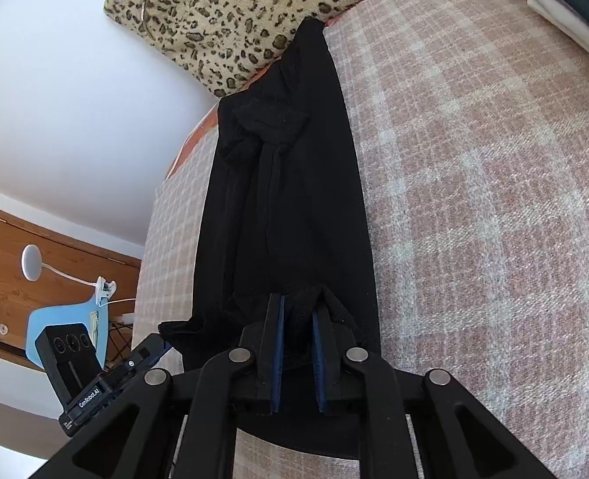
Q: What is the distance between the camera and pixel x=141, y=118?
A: 60.6 centimetres, roughly.
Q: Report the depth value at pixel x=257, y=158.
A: Its depth is about 26.3 centimetres.
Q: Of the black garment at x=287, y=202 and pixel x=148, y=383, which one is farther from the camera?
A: Looks like the black garment at x=287, y=202.
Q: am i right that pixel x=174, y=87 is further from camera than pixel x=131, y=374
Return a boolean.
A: True
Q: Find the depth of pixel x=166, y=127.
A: Depth: 64.9 centimetres.
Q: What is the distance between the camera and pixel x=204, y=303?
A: I'd say 26.0 centimetres.
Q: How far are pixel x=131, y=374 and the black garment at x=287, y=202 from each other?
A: The distance is about 20.5 centimetres.
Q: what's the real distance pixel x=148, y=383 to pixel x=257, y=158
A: They're about 23.6 centimetres apart.
